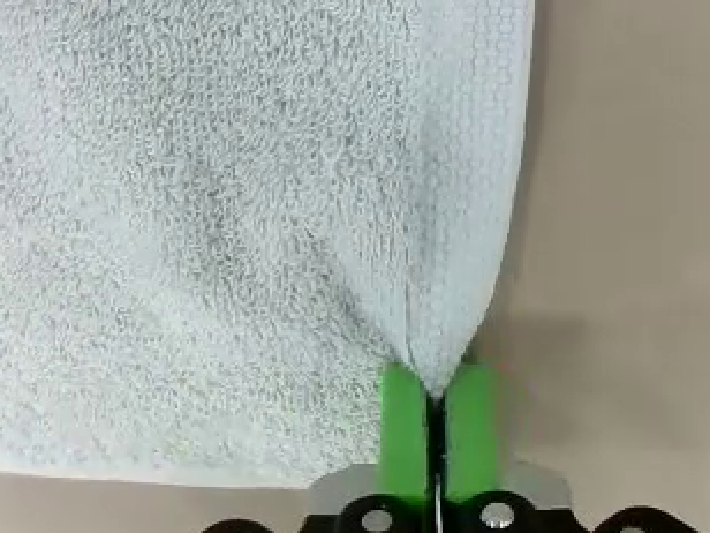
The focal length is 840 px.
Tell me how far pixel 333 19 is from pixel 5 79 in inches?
2.44

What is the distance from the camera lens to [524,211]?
14.4 centimetres

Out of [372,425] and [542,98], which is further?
[372,425]

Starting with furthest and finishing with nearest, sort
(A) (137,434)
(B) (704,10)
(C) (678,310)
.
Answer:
(A) (137,434), (C) (678,310), (B) (704,10)

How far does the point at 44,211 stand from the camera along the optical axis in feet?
0.500

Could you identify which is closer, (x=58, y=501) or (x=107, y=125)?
(x=107, y=125)

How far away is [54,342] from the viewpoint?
0.540 feet

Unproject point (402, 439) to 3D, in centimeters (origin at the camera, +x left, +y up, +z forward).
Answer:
(-0.7, -2.7, 13.1)

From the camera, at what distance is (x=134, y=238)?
15.3 cm

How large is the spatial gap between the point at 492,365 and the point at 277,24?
0.074 meters

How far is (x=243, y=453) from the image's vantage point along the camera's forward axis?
0.172m

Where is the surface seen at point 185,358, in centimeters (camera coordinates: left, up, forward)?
(3.4, -1.8, 16.3)

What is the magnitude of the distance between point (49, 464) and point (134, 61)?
0.311 feet

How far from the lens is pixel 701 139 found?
136 millimetres

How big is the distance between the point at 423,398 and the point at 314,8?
0.070 metres

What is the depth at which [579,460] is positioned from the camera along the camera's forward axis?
16.6 cm

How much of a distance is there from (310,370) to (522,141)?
0.060 m

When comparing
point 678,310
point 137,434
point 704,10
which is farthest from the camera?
point 137,434

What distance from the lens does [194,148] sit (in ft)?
0.475

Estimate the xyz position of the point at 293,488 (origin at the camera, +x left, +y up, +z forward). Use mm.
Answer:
(13, -47, 174)

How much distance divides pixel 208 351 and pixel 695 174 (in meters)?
0.097

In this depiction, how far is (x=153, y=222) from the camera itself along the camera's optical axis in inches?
5.96

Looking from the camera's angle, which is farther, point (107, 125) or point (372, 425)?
point (372, 425)
